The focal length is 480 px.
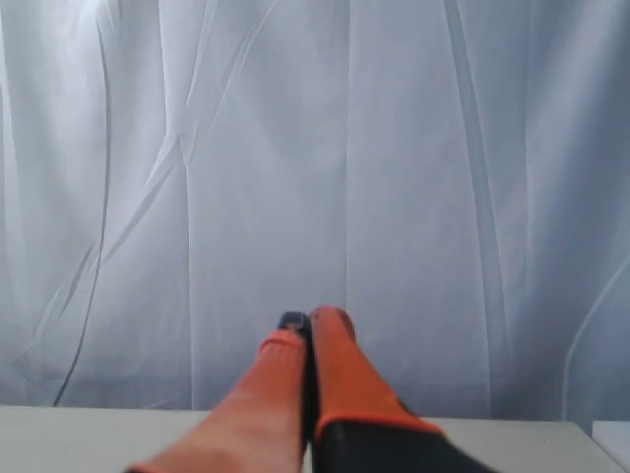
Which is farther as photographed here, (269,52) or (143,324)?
(143,324)

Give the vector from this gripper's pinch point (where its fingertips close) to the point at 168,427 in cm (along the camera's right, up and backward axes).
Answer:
(-19.2, -25.0, -53.2)

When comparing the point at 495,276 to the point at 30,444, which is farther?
the point at 495,276

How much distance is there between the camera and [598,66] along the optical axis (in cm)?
66.6

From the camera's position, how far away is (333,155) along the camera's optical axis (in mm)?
713

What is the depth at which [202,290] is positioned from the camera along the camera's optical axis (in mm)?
758

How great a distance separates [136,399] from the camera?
784 millimetres

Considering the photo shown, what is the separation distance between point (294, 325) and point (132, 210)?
0.702 metres

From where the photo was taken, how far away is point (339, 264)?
0.737 meters

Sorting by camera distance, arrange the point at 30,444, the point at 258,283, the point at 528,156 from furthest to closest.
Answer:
the point at 258,283 → the point at 528,156 → the point at 30,444

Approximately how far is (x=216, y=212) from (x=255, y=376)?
0.670 metres

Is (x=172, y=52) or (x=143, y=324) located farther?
(x=143, y=324)

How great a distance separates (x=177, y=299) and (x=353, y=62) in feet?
1.464

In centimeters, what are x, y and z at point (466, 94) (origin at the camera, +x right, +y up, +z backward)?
(21.5, 17.1, -68.5)

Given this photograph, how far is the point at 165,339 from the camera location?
77.2 centimetres

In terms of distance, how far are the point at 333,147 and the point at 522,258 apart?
12.68 inches

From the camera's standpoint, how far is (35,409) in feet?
2.270

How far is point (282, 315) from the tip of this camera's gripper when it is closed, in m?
0.649

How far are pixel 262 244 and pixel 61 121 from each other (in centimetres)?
35.7

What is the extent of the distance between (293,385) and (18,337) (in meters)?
0.867

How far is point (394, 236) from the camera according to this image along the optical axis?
72.5 centimetres

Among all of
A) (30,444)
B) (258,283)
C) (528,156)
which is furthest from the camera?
(258,283)

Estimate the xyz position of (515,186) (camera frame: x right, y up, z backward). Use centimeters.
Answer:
(29.0, 4.2, -70.1)

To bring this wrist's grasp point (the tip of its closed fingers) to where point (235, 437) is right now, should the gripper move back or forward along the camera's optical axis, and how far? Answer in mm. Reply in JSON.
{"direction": "back", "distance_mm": 54}

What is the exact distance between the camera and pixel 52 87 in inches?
29.01

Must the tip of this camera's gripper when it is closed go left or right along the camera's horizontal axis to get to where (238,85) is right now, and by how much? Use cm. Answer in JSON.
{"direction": "left", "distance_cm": 10.8}

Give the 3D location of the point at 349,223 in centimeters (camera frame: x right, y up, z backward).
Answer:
(5.5, -1.1, -72.7)
